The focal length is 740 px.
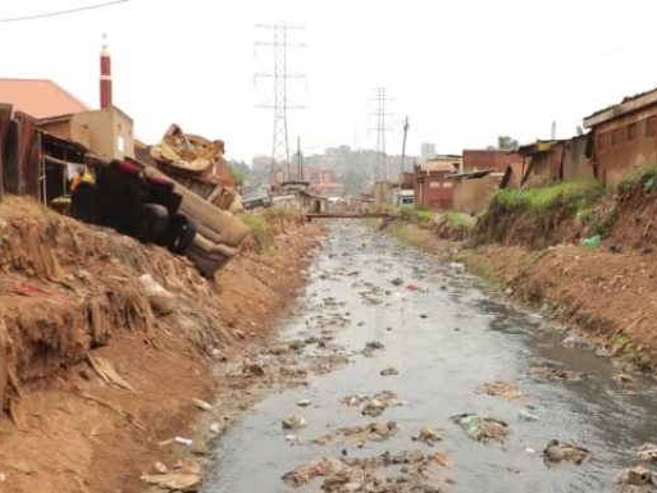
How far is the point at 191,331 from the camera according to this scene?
1230 cm

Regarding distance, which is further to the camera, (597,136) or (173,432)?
(597,136)

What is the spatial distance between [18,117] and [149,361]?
4183 mm

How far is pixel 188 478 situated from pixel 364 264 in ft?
85.3

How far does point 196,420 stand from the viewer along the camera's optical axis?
373 inches

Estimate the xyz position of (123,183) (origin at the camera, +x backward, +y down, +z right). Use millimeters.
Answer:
(-13005, -1090, -3553)

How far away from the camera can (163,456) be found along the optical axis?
8.09m

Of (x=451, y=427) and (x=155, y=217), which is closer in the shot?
(x=451, y=427)

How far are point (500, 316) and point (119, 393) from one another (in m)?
11.6

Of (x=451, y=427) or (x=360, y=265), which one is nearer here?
(x=451, y=427)

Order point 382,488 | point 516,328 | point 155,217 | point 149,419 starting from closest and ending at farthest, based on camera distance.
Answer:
point 382,488 < point 149,419 < point 155,217 < point 516,328

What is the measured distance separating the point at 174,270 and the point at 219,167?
37.1 m

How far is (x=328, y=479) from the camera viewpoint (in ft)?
25.0

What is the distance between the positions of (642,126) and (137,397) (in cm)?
1780

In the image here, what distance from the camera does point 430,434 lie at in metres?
9.09

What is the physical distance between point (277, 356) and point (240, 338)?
1043 mm

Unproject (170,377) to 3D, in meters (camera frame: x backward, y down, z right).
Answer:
(-10.33, 1.81, -2.18)

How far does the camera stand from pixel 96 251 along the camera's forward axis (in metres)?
11.2

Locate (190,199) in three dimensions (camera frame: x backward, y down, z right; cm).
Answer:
(-1498, -95, -277)

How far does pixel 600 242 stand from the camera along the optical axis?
20577mm

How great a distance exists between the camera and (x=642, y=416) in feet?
32.5

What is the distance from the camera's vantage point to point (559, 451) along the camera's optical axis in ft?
27.7

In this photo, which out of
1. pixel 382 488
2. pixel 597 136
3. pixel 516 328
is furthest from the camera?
pixel 597 136
